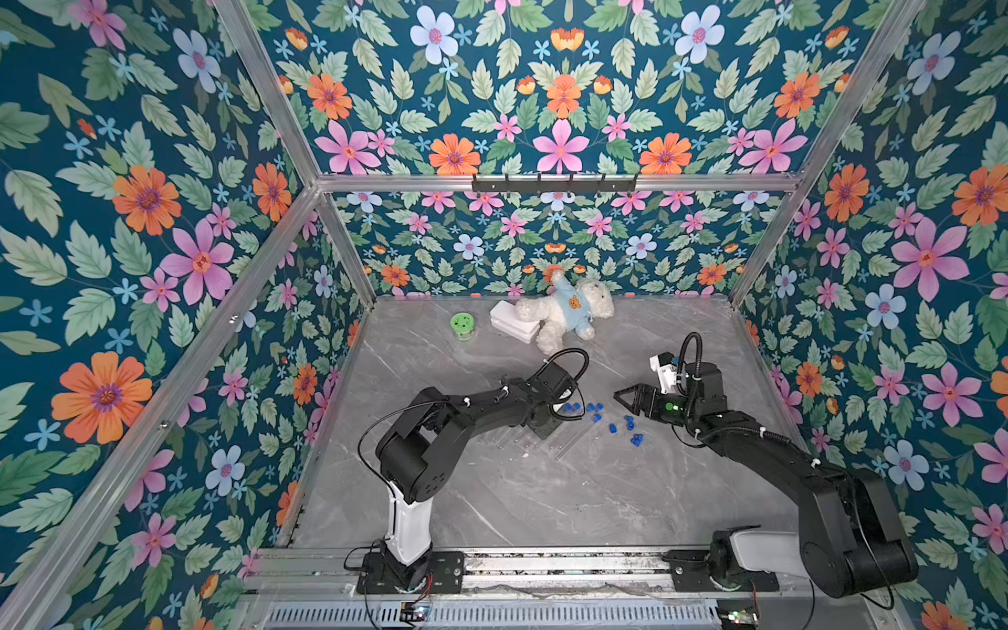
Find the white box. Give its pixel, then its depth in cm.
(504, 315), 112.2 cm
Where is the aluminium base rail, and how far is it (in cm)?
(269, 570), 77.1 cm
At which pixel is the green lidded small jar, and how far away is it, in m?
(462, 324), 1.096 m
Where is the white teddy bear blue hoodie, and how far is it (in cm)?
(570, 306), 109.3 cm
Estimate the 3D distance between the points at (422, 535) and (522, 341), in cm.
59.8
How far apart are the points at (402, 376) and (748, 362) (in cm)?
96.5
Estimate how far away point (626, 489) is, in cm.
86.3
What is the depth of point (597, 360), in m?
1.082
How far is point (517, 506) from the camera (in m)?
0.840
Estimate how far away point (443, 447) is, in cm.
49.7
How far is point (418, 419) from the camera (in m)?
0.522
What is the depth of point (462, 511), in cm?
83.5
